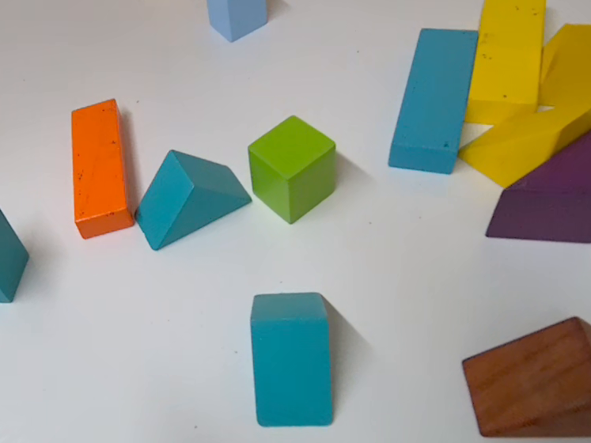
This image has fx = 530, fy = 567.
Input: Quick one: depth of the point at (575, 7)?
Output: It's roughly 0.370 m from the lens.
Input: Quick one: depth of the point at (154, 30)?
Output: It's roughly 0.387 m from the lens.
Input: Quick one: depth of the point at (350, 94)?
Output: It's roughly 0.334 m from the lens.
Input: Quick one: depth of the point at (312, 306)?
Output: It's roughly 0.222 m from the lens.
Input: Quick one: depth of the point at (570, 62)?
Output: It's roughly 0.306 m from the lens.
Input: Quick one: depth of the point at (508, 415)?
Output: It's roughly 0.206 m from the lens.
